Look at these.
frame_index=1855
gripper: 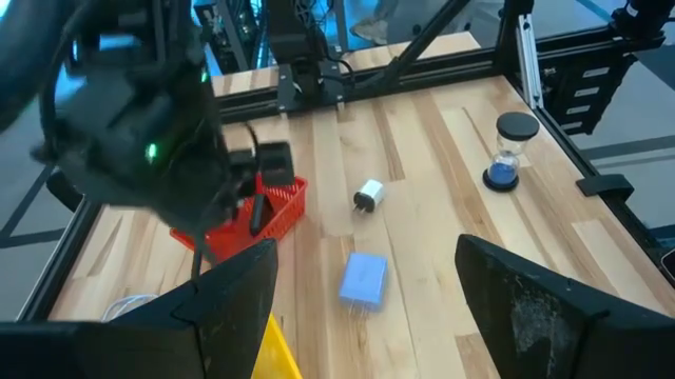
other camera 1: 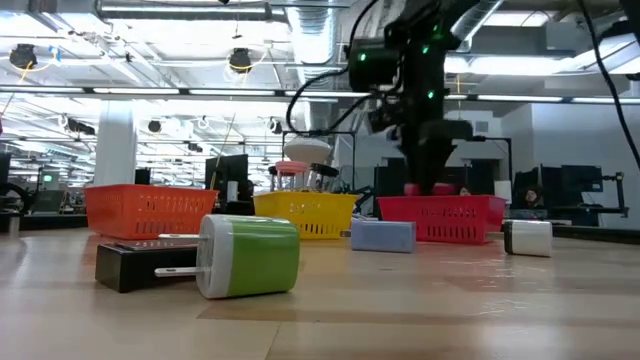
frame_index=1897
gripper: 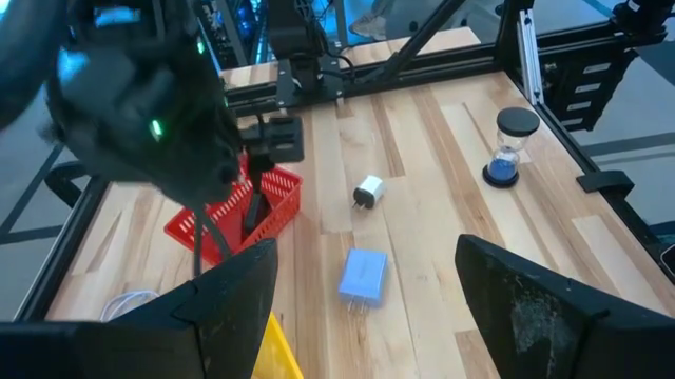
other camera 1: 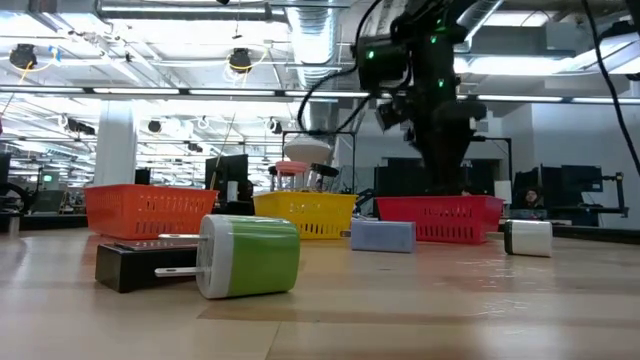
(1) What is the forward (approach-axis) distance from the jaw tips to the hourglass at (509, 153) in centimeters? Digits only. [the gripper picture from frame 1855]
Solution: 31.6
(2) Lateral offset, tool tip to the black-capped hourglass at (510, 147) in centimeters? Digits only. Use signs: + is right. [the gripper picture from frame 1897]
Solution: +19.9
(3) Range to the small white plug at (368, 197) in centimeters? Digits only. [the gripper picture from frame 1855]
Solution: 45.0
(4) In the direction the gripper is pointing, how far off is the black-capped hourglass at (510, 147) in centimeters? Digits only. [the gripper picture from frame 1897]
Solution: 31.6
